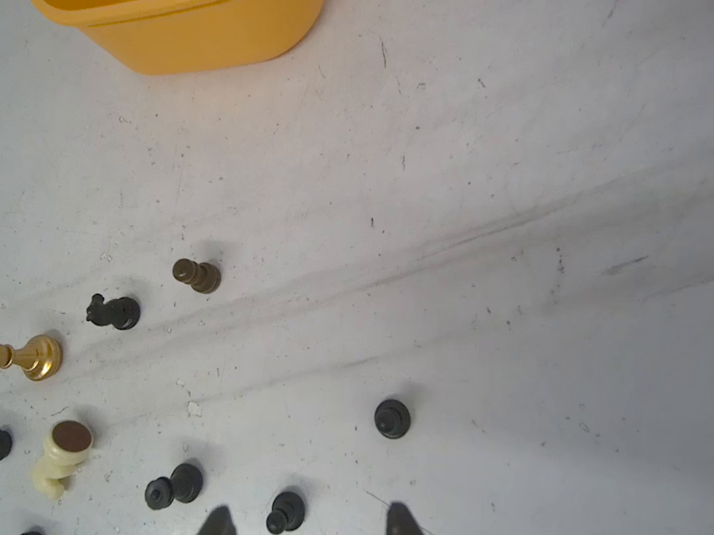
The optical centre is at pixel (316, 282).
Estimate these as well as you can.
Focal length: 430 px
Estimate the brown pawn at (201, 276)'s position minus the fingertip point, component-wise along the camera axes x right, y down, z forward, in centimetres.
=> (-5.4, -5.4, 12.8)
